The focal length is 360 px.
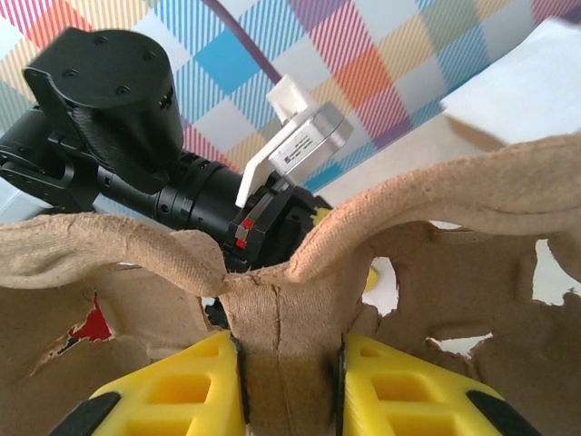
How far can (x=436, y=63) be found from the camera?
667 millimetres

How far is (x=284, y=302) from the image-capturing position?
0.243 feet

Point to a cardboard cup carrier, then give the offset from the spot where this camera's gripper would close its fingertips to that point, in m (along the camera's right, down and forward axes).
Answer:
[436,209], offset (0.027, -0.037, -0.025)

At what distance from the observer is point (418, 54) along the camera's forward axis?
65.1cm

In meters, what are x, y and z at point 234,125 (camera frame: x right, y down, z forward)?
(-0.098, -0.178, 0.678)

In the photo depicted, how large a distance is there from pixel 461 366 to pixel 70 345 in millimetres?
136

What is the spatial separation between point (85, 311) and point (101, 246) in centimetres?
6.8

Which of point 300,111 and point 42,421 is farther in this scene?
point 300,111

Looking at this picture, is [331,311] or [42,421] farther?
[42,421]

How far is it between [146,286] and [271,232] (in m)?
0.116

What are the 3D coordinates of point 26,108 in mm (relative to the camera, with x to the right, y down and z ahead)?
(-439, -187, 597)

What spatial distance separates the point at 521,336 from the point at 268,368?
3.42 inches

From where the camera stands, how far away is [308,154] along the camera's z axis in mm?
195

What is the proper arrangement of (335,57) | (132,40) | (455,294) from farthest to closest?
(335,57), (132,40), (455,294)

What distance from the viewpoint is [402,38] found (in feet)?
2.049

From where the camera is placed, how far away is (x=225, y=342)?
8.4 centimetres

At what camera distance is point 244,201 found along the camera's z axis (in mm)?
218

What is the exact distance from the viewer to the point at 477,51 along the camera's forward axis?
66.6 cm
